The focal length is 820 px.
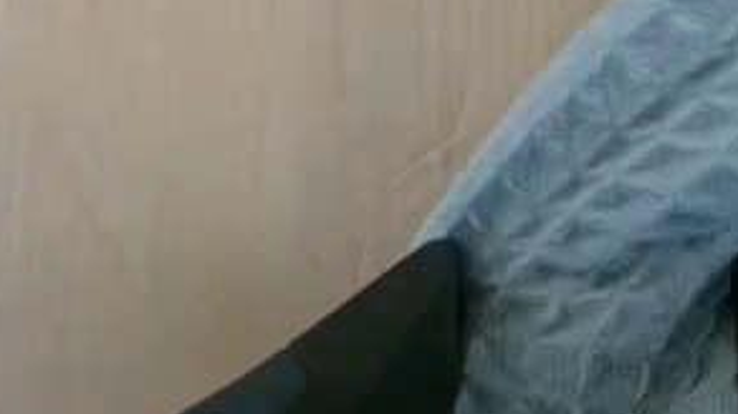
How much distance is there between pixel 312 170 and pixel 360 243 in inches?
0.50

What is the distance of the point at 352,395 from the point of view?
6.8 cm

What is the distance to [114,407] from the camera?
12.4cm

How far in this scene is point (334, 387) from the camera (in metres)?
0.07

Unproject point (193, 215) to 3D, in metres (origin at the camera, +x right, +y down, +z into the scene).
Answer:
(-0.024, 0.001, 0.123)

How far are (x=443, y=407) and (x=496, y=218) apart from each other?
0.03 meters

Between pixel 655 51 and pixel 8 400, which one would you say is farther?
pixel 8 400

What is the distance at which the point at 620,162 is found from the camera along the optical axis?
101mm

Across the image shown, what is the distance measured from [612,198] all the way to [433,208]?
2.8cm

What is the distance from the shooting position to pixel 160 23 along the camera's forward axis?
0.12 metres

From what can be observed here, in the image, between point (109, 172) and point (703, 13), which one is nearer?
point (703, 13)

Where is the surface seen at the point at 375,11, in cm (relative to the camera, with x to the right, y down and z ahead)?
(0.1, -2.9, 12.1)

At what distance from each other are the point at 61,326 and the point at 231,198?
0.03m

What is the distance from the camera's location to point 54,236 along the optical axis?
12.6 centimetres

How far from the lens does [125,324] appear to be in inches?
4.88

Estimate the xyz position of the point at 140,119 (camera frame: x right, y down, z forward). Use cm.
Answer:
(-3.2, -1.3, 12.5)

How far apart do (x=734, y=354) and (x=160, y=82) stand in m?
0.09

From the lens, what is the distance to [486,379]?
0.11 m

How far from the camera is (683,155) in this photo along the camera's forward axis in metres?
0.10

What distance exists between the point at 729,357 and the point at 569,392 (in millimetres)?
22
